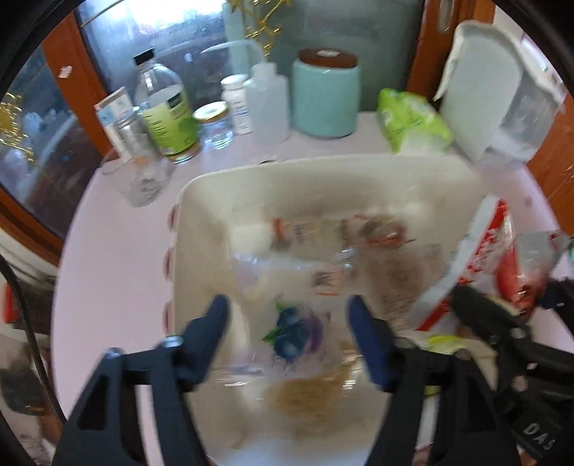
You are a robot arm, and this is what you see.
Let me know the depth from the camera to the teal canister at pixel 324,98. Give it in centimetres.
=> The camera is 25.8cm from the teal canister at pixel 324,98.
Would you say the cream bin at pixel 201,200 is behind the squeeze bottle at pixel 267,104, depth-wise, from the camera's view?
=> No.
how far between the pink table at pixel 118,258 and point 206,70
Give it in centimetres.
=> Roughly 33.4cm.
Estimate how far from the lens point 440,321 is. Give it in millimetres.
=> It's 103mm away.
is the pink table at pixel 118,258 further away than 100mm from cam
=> Yes.
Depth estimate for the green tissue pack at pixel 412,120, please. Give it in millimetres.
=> The camera is 257mm from the green tissue pack at pixel 412,120.
